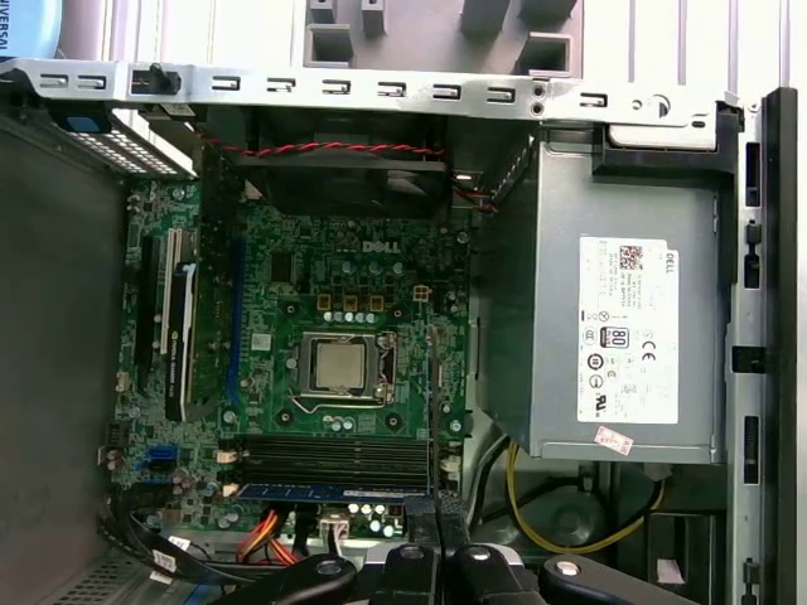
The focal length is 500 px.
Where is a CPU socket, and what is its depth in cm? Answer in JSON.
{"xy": [346, 368], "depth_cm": 34.4}
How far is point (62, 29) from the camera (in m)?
0.371
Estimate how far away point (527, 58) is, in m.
0.352
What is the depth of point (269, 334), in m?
0.349
